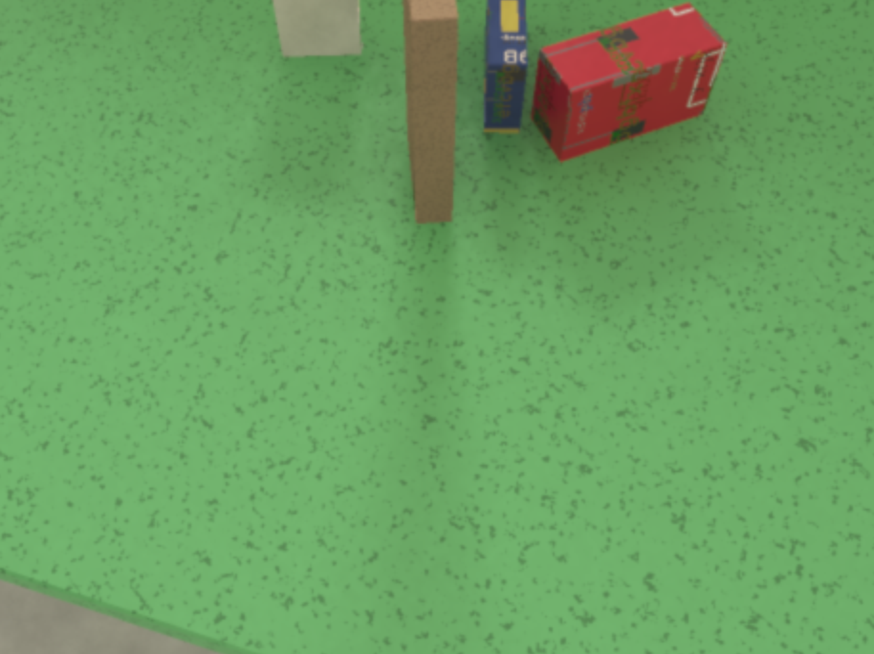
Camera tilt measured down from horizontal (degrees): 59
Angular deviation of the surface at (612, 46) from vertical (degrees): 90
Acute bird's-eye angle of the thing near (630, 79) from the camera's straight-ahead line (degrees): 66
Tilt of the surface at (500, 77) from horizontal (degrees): 90
